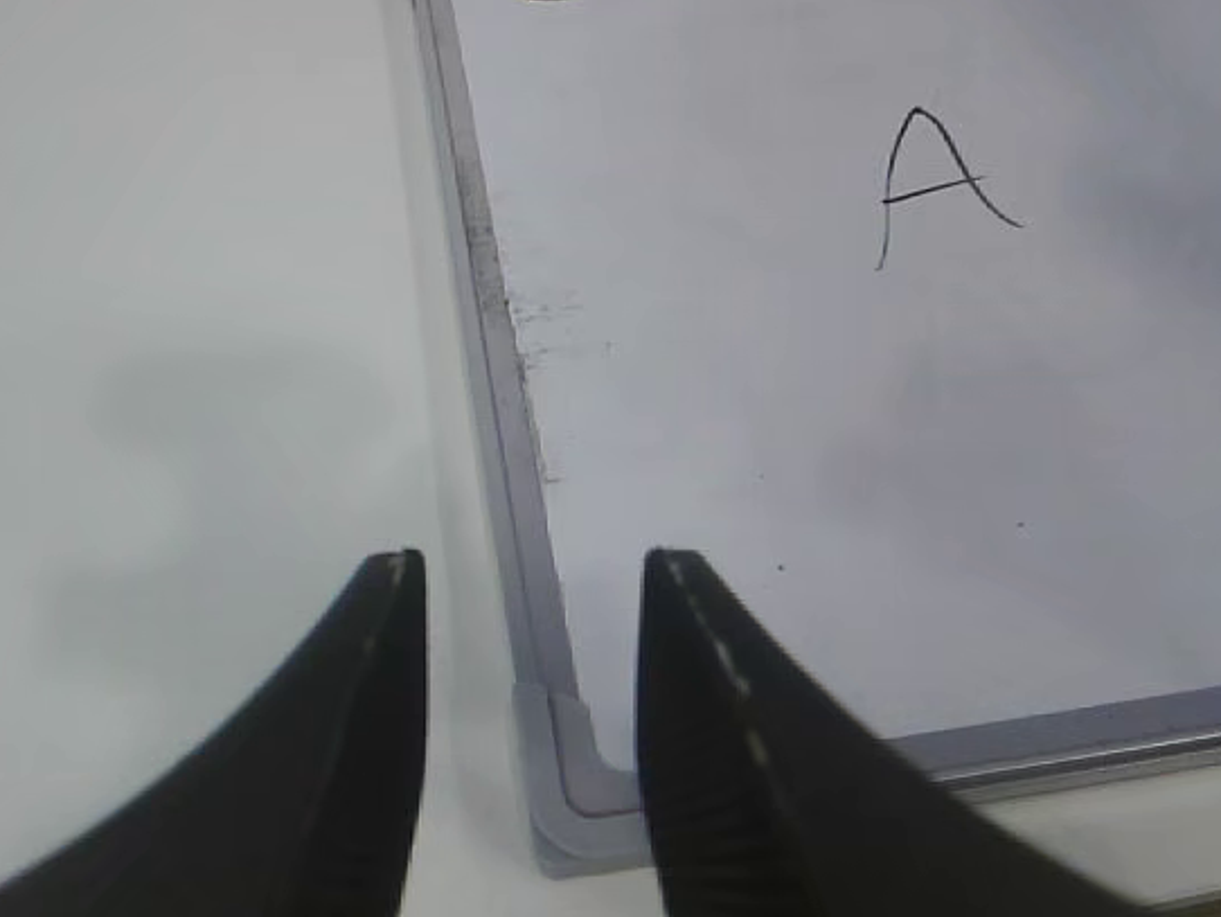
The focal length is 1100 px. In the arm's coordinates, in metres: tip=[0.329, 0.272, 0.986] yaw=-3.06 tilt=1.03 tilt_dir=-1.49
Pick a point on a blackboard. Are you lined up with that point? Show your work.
Blackboard: at (805, 399)
Going straight down, the gripper lands: below the picture
Error right in the picture ≈ 0.096 m
Error up in the picture ≈ 0.166 m
Picture right, in the arm's axes = (cos(yaw), sin(yaw)) = (cos(-3.06), sin(-3.06)) = (-0.997, -0.082)
Picture up, in the arm's axes = (-sin(yaw), cos(yaw)) = (0.082, -0.997)
Move = error right × picture right + error up × picture up = 0.096 × (-0.997, -0.082) + 0.166 × (0.082, -0.997) = (-0.082, -0.173) m
New position = tip + move = (0.329, 0.272) + (-0.082, -0.173) = (0.247, 0.099) m
Length of the move = √((-0.082)² + (-0.173)²) = 0.191 m
Lined up (within 0.02 m)? 0.191 ≥ 0.02, so no
